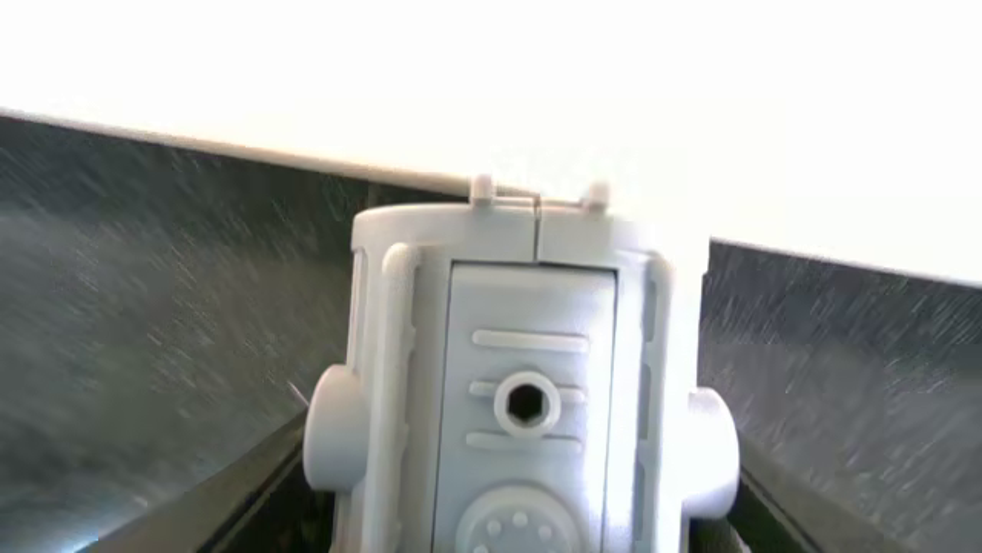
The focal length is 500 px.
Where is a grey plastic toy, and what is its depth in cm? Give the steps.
Pixel: (519, 432)
Endpoints: (346, 364), (695, 364)
Size in pixels = 695 − 346 = 349 px
Actual size ≈ 4.7 cm
Depth = focal length × actual size / size in pixels = 500 × 4.7 / 349 = 6.7 cm
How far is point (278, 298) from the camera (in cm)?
21.1
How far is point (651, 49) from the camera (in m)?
0.13
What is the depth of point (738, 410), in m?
0.20
